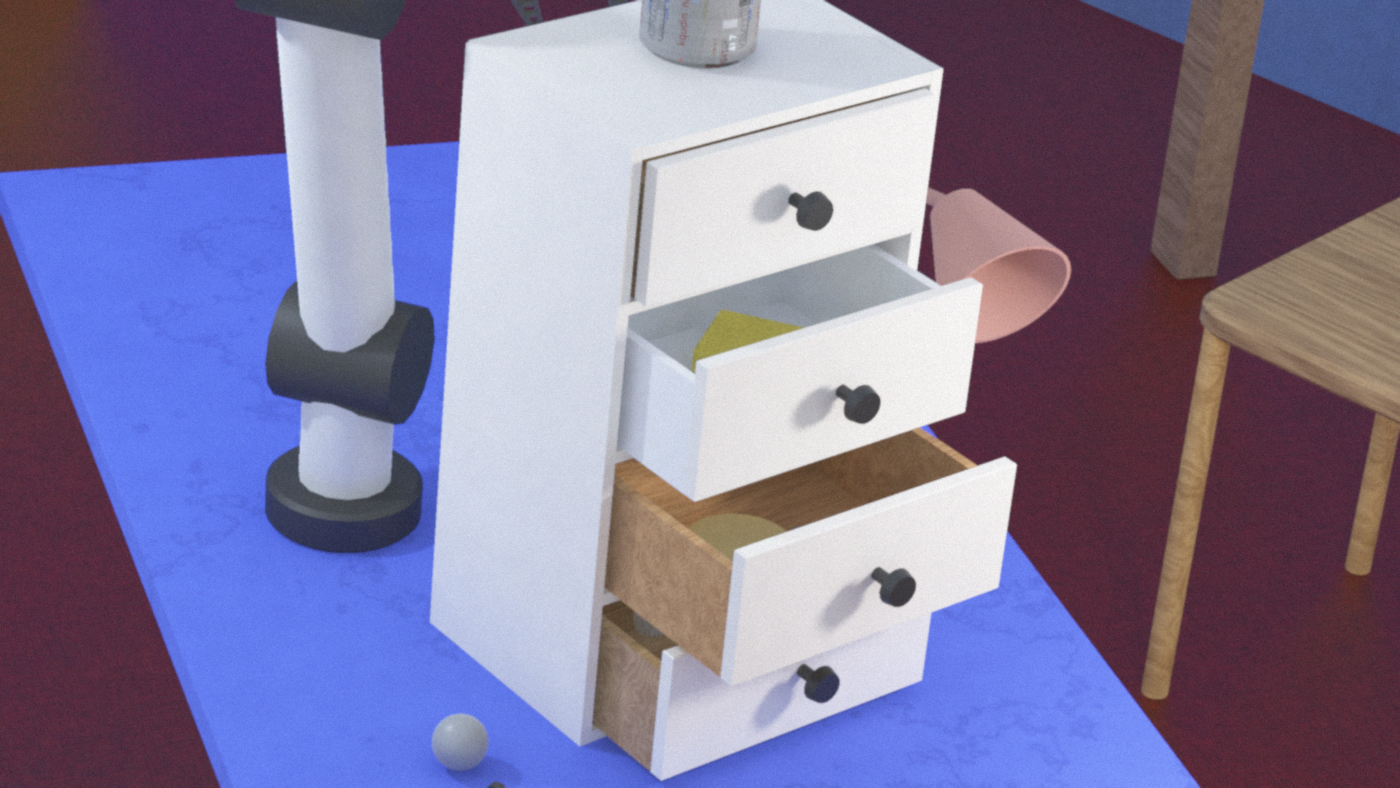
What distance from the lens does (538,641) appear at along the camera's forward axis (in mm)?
2676

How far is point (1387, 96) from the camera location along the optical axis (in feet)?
17.043

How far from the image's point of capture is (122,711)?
146.65 inches

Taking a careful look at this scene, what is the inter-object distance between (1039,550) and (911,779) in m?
1.500

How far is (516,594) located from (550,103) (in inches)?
15.20

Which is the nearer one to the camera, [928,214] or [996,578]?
[996,578]

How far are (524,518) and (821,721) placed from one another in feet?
0.882

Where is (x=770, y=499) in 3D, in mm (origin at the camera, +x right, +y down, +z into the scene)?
(51, 77, 2739)

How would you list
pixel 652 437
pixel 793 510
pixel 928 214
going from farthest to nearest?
pixel 928 214
pixel 793 510
pixel 652 437

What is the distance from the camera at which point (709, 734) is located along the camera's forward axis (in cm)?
263.2

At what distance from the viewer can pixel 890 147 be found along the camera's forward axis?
2.577 meters

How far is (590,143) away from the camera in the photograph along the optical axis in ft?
8.112

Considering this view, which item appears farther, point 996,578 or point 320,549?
point 320,549

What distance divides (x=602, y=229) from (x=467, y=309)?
19.1cm

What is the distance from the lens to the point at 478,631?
2.738 meters

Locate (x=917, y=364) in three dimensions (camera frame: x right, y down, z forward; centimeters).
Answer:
(15.0, -2.0, 258.8)

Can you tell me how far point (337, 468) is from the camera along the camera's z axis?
9.355 ft

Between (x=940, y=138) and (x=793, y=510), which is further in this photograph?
(x=940, y=138)

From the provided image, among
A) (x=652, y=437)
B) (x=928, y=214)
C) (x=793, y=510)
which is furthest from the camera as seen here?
(x=928, y=214)

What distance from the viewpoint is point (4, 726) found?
3.685m

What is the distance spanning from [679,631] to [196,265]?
2.792 ft

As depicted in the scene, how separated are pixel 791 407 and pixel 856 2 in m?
2.972

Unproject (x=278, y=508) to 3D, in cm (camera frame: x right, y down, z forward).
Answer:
(-32.2, 8.7, 286.5)
